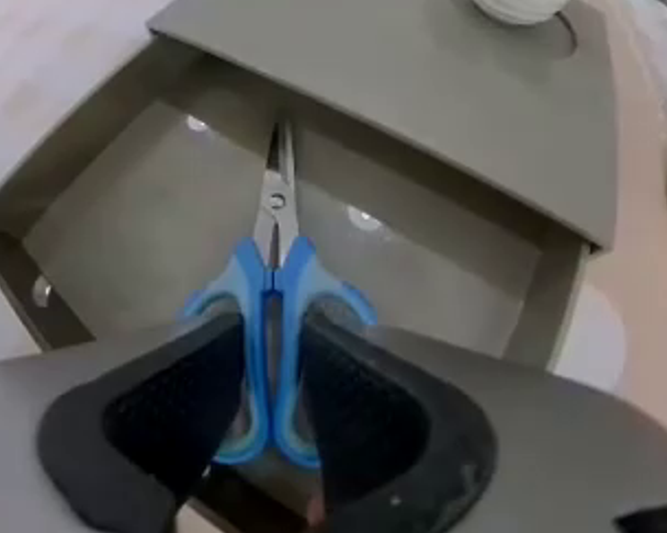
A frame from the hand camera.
distance from camera to the lid at [448, 60] - 13.0 cm
range the surface at [47, 240] to the lid at [448, 60] - 22.2 cm
farther from lens, the surface at [273, 64] or the surface at [358, 281] - the surface at [358, 281]
the surface at [233, 213] distance from the surface at [358, 281] - 6.6 cm
viewer distance to the surface at [233, 213] - 15.3 cm
direct distance the surface at [255, 253]–the surface at [409, 207] - 7.9 cm
distance between the surface at [121, 292] and the surface at [273, 64] - 12.7 cm
